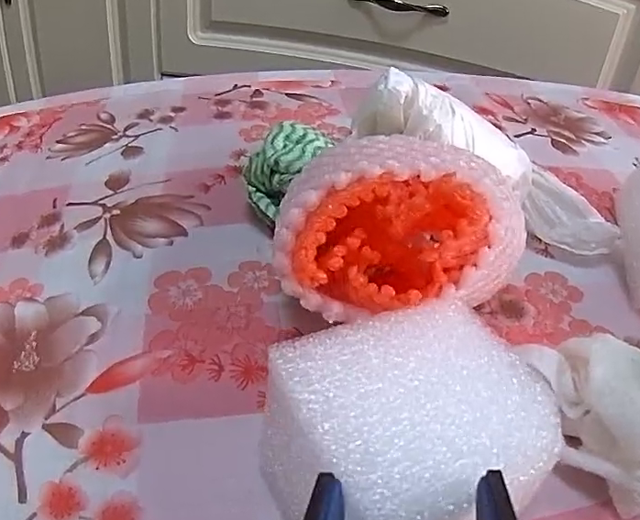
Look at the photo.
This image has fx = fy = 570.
Question: Is the spot at pixel (116, 243) more than 200 millimeters from where the picture was taken?
Options: No | Yes
Answer: Yes

Question: Is the spot at pixel (172, 39) more distant from the camera than 1000 millimeters?
Options: No | Yes
Answer: No

Question: Which sits closer to the camera, the spot at pixel (489, 38) or the spot at pixel (623, 357), in this frame?
Options: the spot at pixel (489, 38) | the spot at pixel (623, 357)
Answer: the spot at pixel (623, 357)

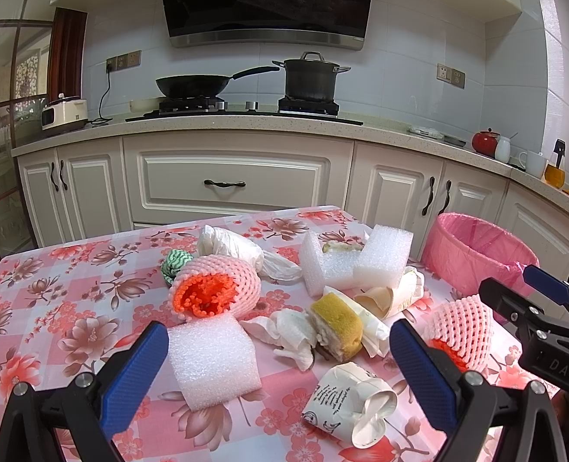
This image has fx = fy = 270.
Question: Is the spot at pixel (205, 378) more than 90 millimeters from where the picture was taken?
Options: No | Yes
Answer: Yes

Question: Is the spot at pixel (377, 79) more distant from the camera than 3000 millimeters?
Options: No | Yes
Answer: No

Question: Which sits closer to the camera, the spot at pixel (381, 408) or the spot at pixel (204, 67), in this frame?
Options: the spot at pixel (204, 67) | the spot at pixel (381, 408)
Answer: the spot at pixel (381, 408)

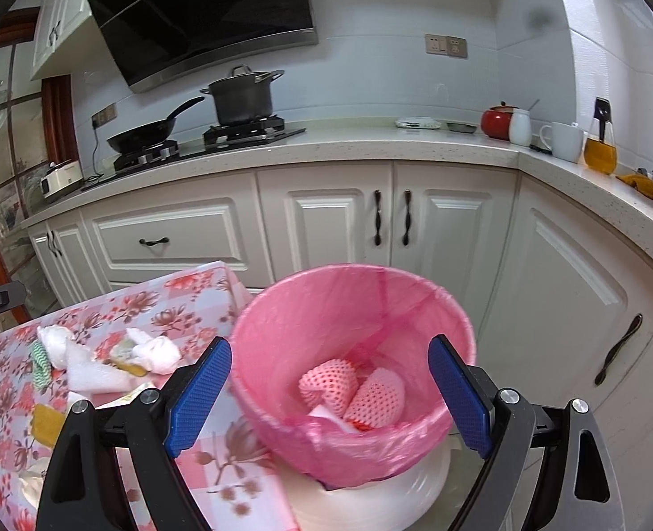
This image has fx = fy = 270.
Question: Is the spot at pixel (377, 356) more than 190 millimeters from where the picture was taken?
Options: No | Yes
Answer: Yes

Question: Is the spot at pixel (439, 376) more distant from the camera than 200 millimeters?
Options: Yes | No
Answer: No

Question: Which sits closer to the camera, the spot at pixel (166, 77) or the spot at pixel (155, 256), in this frame?
Options: the spot at pixel (166, 77) | the spot at pixel (155, 256)
Answer: the spot at pixel (155, 256)

